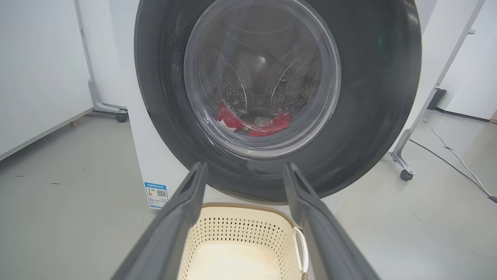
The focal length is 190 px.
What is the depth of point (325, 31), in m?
0.341
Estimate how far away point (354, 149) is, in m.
0.349
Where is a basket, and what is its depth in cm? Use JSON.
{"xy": [240, 245], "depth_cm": 52.8}
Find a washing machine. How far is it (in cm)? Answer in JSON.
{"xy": [270, 83], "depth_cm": 43.0}
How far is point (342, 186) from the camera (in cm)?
34.6
